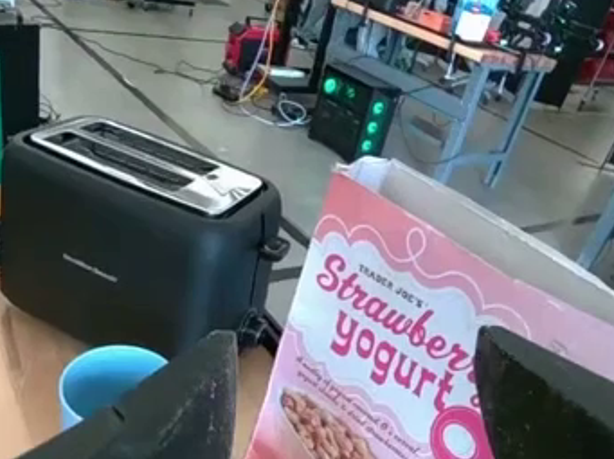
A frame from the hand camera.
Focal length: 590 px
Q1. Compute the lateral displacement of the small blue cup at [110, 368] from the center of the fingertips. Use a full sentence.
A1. To line the gripper up with the small blue cup at [110, 368], it needs to move 13.9 cm left.

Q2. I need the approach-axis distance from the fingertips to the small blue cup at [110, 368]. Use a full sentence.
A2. The along-axis distance from the fingertips to the small blue cup at [110, 368] works out to 26.7 cm.

